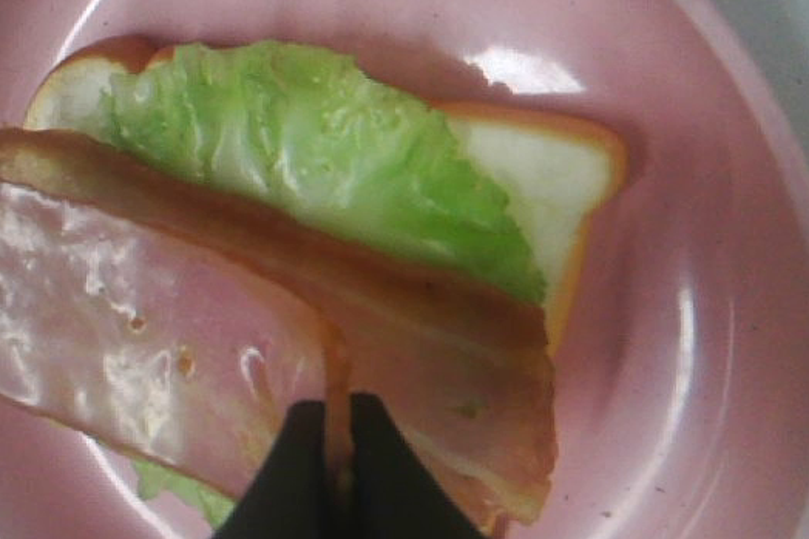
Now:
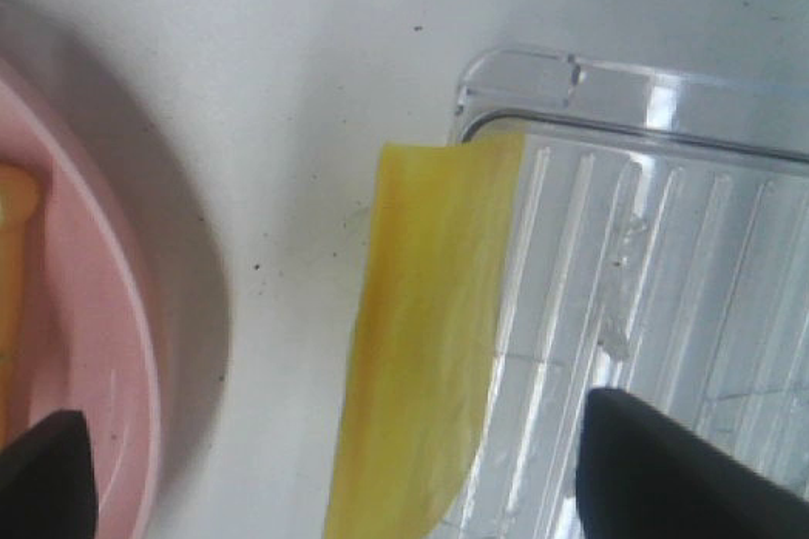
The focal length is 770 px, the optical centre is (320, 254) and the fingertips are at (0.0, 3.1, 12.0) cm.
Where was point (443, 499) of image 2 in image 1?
out of view
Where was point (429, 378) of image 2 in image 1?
out of view
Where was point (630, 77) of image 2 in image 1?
out of view
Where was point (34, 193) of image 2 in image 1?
[624, 167]
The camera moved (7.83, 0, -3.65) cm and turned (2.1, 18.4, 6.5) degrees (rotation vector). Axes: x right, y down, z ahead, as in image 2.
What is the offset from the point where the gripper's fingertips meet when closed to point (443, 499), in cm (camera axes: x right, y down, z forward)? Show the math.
Match in image 1: out of view, so can't triangulate
Estimated depth ≈ 17.5 cm
Right of the camera = (x - centre x) · depth / focal length = (443 - 320) · 17.5 / 770 = 2.8 cm
Down from the camera = (y - centre y) · depth / focal length = (499 - 254) · 17.5 / 770 = 5.6 cm
From the fingertips = (right, down, depth) - fingertips = (2.8, 5.6, 17.5) - (0.0, 3.1, 12.0) = (2.8, 2.5, 5.5) cm
Between the fingers? no
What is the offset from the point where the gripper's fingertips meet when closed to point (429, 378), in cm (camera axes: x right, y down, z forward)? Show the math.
Match in image 1: out of view, so can't triangulate
Estimated depth ≈ 15.2 cm
Right of the camera = (x - centre x) · depth / focal length = (429 - 320) · 15.2 / 770 = 2.2 cm
Down from the camera = (y - centre y) · depth / focal length = (378 - 254) · 15.2 / 770 = 2.4 cm
From the fingertips = (right, down, depth) - fingertips = (2.2, 2.4, 15.2) - (0.0, 3.1, 12.0) = (2.2, -0.7, 3.2) cm
Between the fingers? no
